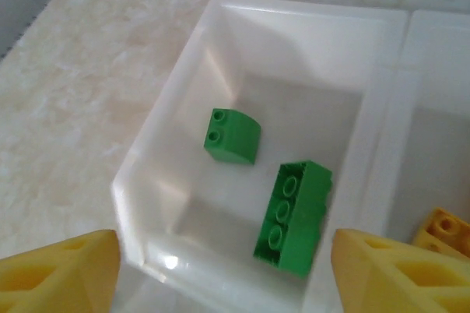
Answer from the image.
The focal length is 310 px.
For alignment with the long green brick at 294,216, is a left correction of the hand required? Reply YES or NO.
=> NO.
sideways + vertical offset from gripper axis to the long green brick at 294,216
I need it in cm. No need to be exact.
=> Right 4 cm / down 5 cm.
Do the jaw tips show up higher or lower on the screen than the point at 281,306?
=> Higher.
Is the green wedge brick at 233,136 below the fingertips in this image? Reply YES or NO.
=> NO.
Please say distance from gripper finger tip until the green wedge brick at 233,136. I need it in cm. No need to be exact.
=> Approximately 13 cm.
